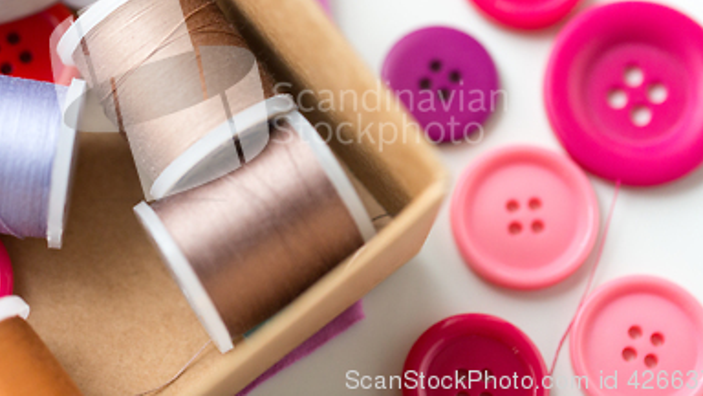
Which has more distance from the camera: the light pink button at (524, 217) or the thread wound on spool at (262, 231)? The light pink button
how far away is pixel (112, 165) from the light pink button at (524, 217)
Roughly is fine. 68 millimetres
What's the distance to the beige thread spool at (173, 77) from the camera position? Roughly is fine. 179 millimetres
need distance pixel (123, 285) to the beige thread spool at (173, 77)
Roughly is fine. 38 millimetres
